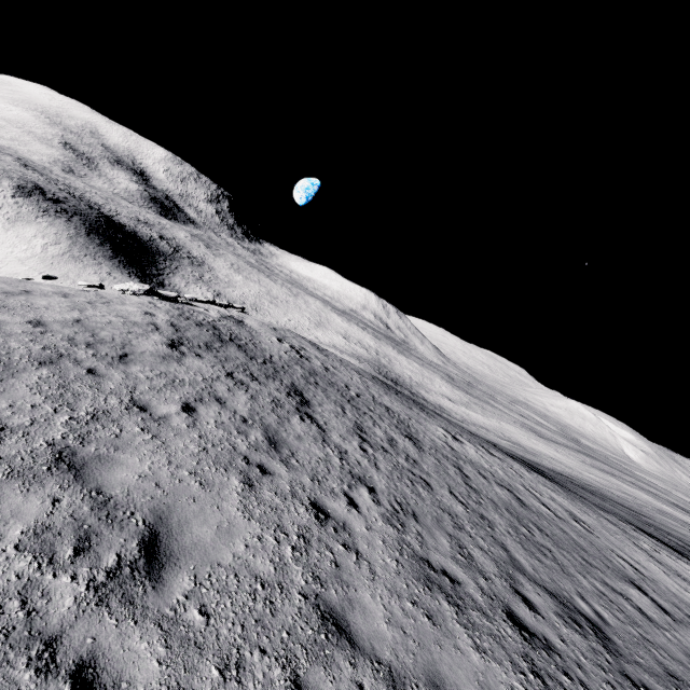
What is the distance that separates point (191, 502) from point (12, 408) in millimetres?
3041

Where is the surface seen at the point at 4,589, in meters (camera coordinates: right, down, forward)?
(-3.05, 2.19, 3.10)

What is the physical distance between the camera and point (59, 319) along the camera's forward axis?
28.7 feet

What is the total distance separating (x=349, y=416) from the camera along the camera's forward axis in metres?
13.0

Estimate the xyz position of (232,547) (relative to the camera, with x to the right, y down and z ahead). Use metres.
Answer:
(-1.55, 2.78, 4.75)

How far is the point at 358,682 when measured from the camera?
3.86 metres

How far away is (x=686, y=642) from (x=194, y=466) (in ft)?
43.3

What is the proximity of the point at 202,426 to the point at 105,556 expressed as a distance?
356 centimetres

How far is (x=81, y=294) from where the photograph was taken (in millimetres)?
12461

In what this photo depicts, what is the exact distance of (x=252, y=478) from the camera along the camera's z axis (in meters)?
6.45

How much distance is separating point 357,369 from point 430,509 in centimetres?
1729

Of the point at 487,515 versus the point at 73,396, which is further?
the point at 487,515

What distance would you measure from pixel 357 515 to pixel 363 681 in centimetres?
311

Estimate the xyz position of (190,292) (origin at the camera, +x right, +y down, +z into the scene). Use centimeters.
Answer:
(-3492, -1180, 7788)

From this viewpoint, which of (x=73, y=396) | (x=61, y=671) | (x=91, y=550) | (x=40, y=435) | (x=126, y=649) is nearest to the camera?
(x=61, y=671)

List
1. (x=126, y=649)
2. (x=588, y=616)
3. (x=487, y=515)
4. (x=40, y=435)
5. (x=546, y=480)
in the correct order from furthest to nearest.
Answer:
1. (x=546, y=480)
2. (x=487, y=515)
3. (x=588, y=616)
4. (x=40, y=435)
5. (x=126, y=649)

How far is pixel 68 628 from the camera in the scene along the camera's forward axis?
3.06m

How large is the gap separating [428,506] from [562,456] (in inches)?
2512

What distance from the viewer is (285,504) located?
20.3ft

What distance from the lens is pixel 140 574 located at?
150 inches

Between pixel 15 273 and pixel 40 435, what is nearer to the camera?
pixel 40 435

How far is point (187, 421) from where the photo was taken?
7191 millimetres

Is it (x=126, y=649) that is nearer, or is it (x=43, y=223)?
(x=126, y=649)
